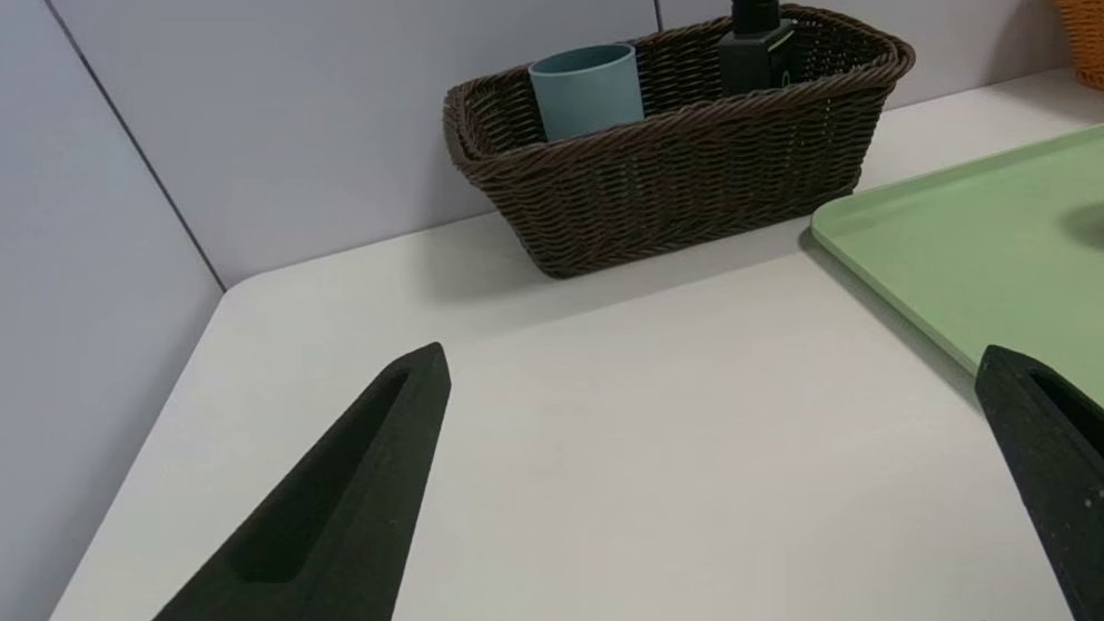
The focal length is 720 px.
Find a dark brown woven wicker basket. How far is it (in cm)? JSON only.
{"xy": [681, 168], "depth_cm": 44.8}
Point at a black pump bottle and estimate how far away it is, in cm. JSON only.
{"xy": [755, 56], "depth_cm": 46.2}
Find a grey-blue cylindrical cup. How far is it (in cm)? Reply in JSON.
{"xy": [588, 94], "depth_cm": 45.1}
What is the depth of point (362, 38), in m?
0.527
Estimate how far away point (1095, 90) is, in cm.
60.1
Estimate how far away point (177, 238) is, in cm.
54.8
